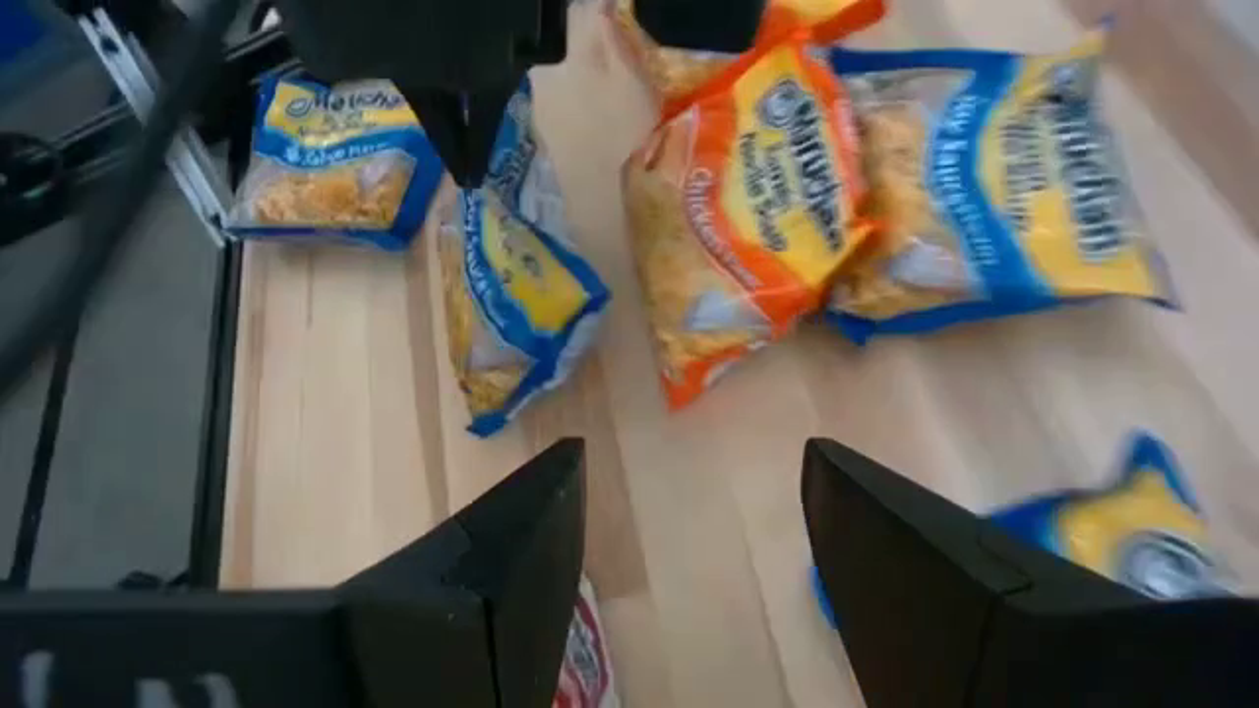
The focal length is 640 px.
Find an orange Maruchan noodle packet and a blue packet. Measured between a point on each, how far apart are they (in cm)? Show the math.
Orange Maruchan noodle packet: pixel (744, 185), depth ~ 27.6 cm
Blue packet: pixel (343, 176), depth ~ 37.2 cm
Offset across the image ~ 22.2 cm
Depth offset = 37.2 - 27.6 = 9.6 cm
Total distance = sqrt(offset across the image**2 + depth offset**2) = sqrt(22.2**2 + 9.6**2) = 24.2 cm
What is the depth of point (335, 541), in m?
0.319
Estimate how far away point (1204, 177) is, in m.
0.255
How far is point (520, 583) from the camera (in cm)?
6.6
